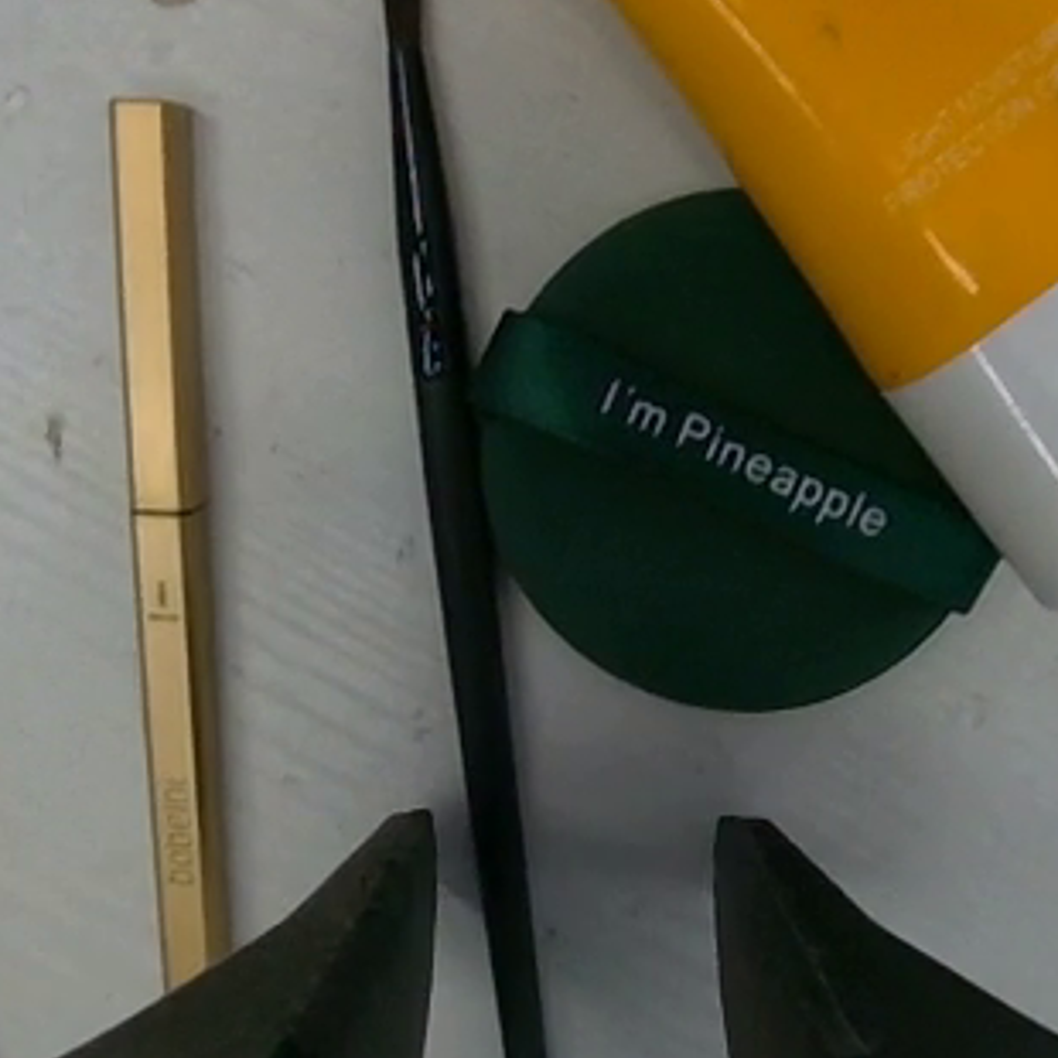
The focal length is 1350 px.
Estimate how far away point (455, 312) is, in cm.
13.2
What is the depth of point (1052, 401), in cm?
11.5
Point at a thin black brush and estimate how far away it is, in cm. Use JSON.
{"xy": [472, 588], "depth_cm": 14.0}
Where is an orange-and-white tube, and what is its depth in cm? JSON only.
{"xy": [912, 46], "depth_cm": 10.8}
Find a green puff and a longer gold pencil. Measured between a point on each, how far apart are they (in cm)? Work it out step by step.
Green puff: at (674, 575), depth ≈ 13.6 cm
Longer gold pencil: at (172, 489), depth ≈ 13.6 cm
Offset across the image ≈ 5.2 cm
Depth offset = 13.6 - 13.6 = 0.0 cm
Straight-line distance = √(offset across the image² + depth offset²) = √(5.2² + 0.0²) = 5.2 cm
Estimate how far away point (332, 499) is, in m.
0.141
